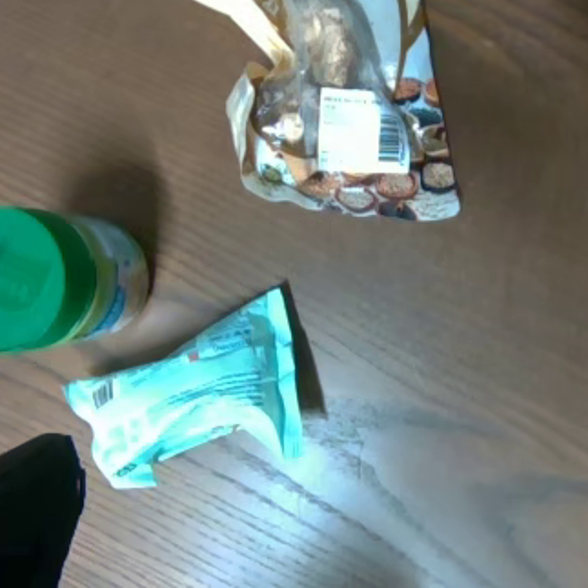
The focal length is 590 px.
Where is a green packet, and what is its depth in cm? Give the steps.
Position in the image: (177, 403)
Edges: (93, 458), (294, 368)
Size in pixels = √((294 − 93)² + (458 − 368)²) = 220 px
Physical size ≈ 11.0 cm
Depth = focal length × physical size ÷ size in pixels = 590 × 11.0 ÷ 220 = 29.5 cm
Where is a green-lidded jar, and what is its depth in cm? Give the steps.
Position in the image: (39, 279)
Edges: (39, 210), (39, 348)
Size in pixels = 348 − 210 = 138 px
Physical size ≈ 6.1 cm
Depth = focal length × physical size ÷ size in pixels = 590 × 6.1 ÷ 138 = 26.1 cm
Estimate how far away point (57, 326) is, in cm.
25.9
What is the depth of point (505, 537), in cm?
31.3
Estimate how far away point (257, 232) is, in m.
0.331
